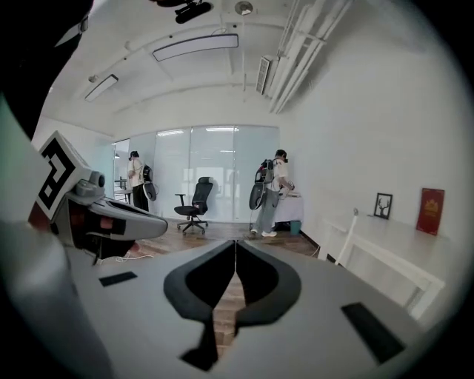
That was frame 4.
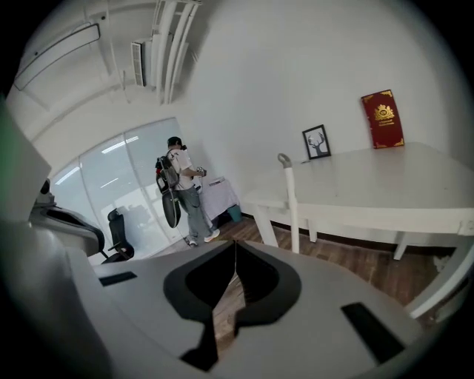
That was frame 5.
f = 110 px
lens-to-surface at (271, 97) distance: 0.69 m
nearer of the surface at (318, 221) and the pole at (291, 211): The pole at (291, 211)
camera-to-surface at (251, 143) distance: 1.07 m
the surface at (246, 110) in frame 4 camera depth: 2.40 m
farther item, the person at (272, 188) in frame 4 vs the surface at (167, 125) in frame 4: The surface at (167, 125) in frame 4
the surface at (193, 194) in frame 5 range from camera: 1.31 m
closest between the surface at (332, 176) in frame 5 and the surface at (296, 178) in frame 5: The surface at (332, 176) in frame 5
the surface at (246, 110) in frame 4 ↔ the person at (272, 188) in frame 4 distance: 2.04 m
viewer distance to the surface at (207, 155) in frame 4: 2.52 m
